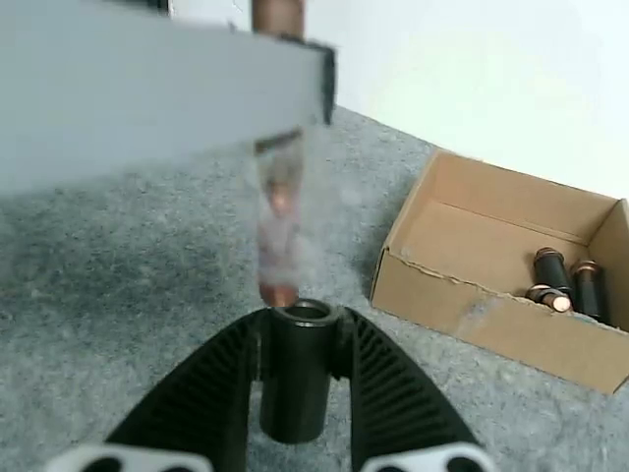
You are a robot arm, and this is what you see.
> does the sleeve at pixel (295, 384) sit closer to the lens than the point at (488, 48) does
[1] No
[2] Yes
2
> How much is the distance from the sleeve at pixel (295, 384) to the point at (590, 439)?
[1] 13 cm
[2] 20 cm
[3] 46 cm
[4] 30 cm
2
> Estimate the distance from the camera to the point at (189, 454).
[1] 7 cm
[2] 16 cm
1
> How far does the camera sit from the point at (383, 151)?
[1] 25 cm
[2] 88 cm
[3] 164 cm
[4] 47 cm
4
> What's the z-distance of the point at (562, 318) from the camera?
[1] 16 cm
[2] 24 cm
2
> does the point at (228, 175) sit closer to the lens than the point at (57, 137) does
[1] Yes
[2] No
2
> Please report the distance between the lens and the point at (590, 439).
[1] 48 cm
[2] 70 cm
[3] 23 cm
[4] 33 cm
3
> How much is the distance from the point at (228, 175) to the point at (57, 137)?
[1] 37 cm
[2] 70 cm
1
